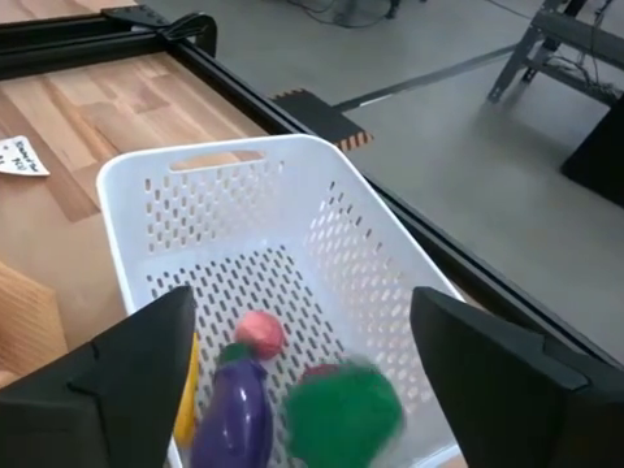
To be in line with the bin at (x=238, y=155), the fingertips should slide 33 millimetres left.
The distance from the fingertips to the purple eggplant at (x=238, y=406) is 101 millimetres.
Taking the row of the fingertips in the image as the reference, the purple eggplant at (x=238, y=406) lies below it.
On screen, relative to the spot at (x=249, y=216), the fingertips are lower.
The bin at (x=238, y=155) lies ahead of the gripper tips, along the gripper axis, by 166 millimetres.
